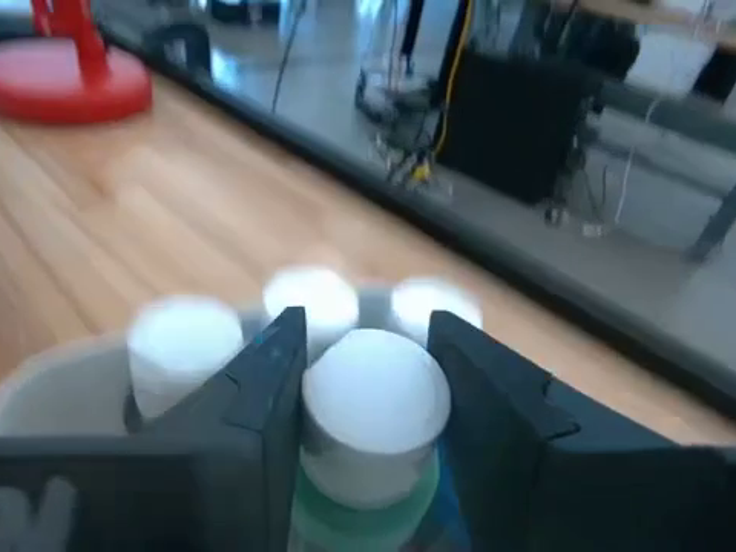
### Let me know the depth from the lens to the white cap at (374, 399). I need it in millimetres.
About 86 millimetres

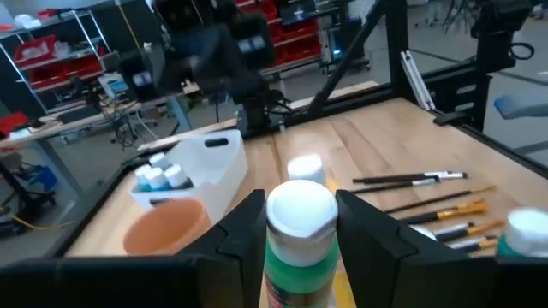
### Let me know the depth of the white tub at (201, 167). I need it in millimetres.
About 594 millimetres

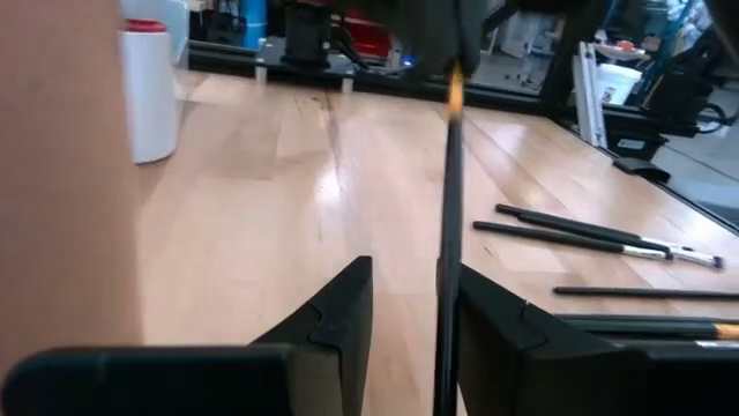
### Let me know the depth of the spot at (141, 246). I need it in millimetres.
About 180 millimetres

